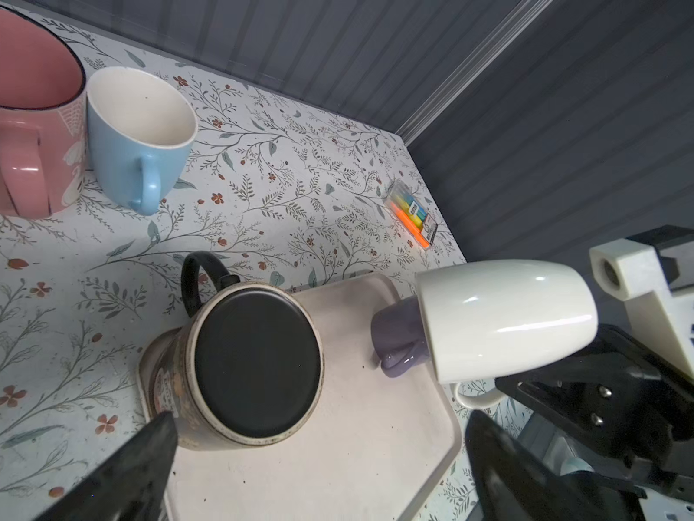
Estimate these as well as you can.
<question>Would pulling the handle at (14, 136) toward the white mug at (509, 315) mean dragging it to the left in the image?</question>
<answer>no</answer>
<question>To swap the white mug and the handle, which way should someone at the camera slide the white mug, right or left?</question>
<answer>left</answer>
